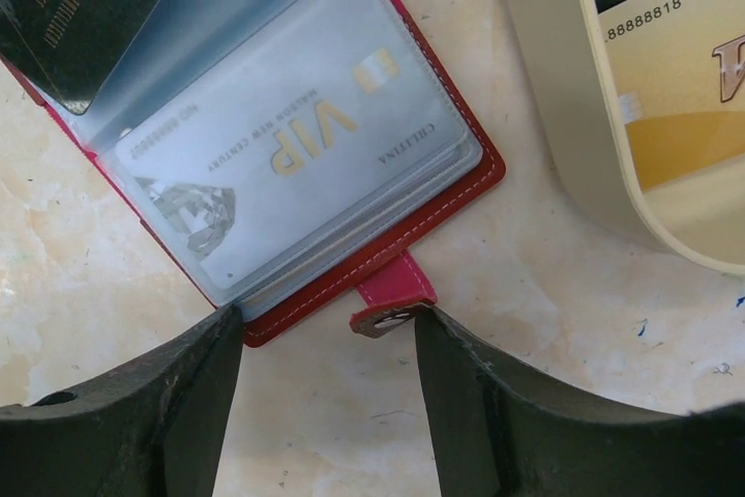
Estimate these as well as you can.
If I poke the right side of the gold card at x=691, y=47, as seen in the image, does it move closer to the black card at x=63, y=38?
yes
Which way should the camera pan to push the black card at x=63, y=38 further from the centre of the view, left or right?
right
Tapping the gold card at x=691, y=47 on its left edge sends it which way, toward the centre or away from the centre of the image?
away from the centre
